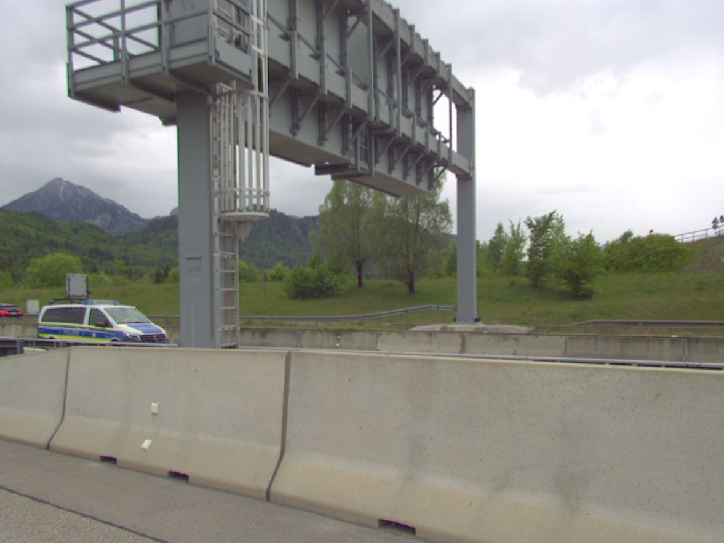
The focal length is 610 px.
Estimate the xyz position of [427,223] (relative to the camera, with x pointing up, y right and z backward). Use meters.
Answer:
(3.74, 5.22, -49.56)

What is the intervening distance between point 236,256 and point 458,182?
1495 centimetres

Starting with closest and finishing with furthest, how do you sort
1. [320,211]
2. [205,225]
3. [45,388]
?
[45,388]
[205,225]
[320,211]

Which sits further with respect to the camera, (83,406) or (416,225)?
(416,225)

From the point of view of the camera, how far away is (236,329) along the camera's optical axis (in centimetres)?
965

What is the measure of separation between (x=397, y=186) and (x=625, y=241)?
50209 mm

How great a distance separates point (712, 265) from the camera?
55772 millimetres

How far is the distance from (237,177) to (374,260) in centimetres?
4235

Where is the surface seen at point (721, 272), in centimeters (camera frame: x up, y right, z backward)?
(-9, 3148, -5433)

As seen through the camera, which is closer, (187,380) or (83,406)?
(187,380)

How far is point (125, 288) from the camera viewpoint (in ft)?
255

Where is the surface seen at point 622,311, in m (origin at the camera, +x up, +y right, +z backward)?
(-2.59, 17.37, -41.11)

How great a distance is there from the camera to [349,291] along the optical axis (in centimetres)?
5845

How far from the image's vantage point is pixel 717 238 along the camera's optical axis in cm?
6055

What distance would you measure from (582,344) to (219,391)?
1741 centimetres

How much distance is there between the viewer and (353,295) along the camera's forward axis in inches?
2245

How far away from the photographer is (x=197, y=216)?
9.50 m

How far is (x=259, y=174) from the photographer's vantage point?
363 inches

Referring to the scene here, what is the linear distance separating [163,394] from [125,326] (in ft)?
51.8

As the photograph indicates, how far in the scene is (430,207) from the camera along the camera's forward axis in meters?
49.6

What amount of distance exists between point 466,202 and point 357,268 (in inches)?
1418

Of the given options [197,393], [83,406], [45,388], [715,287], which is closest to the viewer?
[197,393]

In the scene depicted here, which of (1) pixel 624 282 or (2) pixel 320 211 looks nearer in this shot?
(1) pixel 624 282
